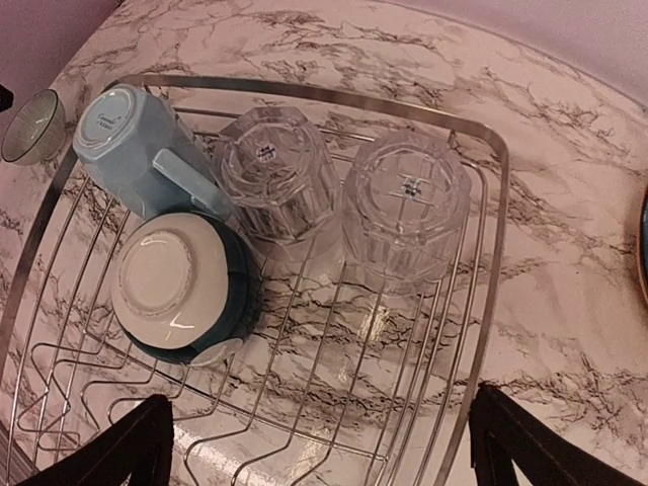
end effector to the light blue mug axial ... 14 centimetres
horizontal and vertical fingertip correction for the light blue mug ... Left by 11 centimetres / up by 6 centimetres
fingertips to the rack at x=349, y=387 along approach axis ... 11 centimetres
the rack horizontal side vs hand ... Right
